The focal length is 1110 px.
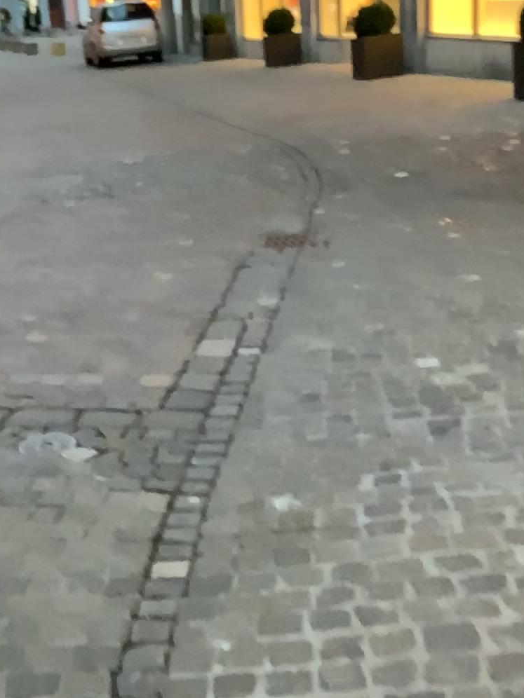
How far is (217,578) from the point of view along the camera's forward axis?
8.52 ft

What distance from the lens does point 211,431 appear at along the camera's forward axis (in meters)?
3.49

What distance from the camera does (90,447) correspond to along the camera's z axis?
11.2ft

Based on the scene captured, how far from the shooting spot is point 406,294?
16.0 ft

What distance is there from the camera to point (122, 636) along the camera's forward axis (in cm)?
237

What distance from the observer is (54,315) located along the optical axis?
484 cm

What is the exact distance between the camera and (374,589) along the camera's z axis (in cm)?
247

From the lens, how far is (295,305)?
4.82 m

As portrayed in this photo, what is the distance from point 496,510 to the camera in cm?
277
